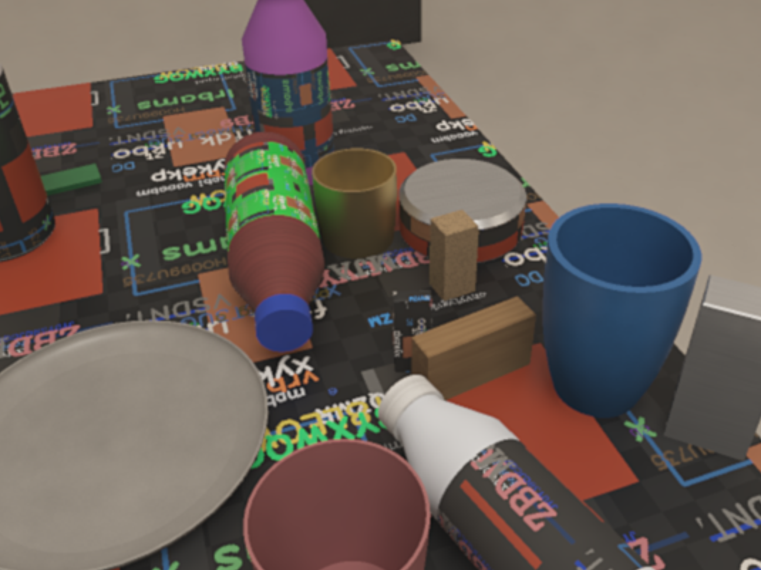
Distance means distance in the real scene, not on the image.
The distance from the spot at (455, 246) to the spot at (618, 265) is 9.5 cm.
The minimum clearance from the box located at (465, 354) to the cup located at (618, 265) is 0.5 cm.
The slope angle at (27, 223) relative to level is 90°.
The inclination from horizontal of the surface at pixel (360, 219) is 88°.
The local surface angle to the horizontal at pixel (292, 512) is 86°.
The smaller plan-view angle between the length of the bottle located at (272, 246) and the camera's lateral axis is 80°.
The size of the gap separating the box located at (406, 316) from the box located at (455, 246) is 5.1 cm.
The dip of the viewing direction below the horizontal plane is 39°.
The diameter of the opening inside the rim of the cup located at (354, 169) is 5.1 cm.
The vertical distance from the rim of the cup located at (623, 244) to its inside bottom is 8.9 cm.
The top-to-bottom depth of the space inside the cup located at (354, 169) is 4.7 cm.
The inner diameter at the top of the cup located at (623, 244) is 6.2 cm.
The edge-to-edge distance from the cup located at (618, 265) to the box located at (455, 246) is 6.6 cm.
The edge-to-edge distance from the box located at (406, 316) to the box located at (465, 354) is 0.6 cm.
